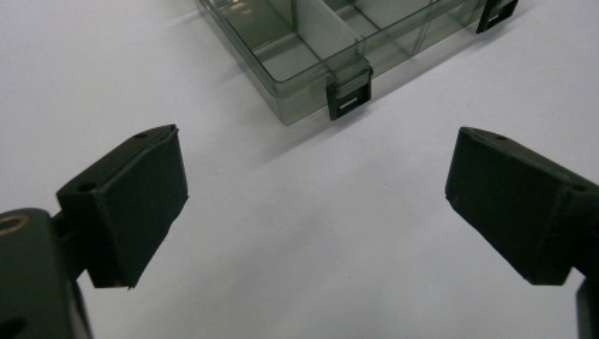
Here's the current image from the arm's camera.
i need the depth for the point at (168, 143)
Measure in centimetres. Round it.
8
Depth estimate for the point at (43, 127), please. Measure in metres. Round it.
0.19
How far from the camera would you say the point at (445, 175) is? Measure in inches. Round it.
6
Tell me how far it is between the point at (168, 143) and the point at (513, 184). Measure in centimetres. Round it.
9
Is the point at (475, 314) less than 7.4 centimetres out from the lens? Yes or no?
no
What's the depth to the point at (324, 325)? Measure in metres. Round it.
0.13
